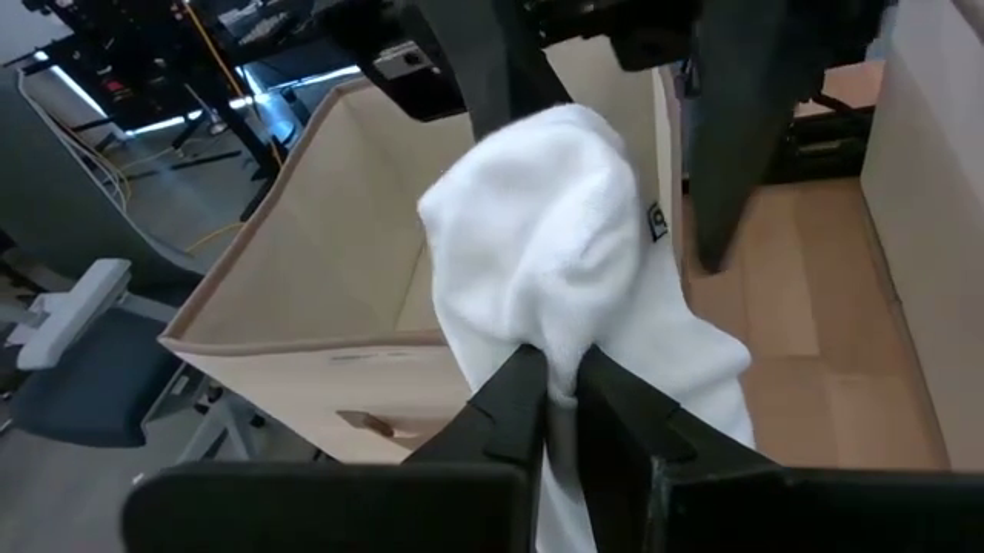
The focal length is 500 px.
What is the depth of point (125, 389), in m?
1.151
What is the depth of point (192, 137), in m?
3.976
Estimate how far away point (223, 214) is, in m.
2.940
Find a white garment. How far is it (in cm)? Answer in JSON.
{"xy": [560, 245], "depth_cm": 9.8}
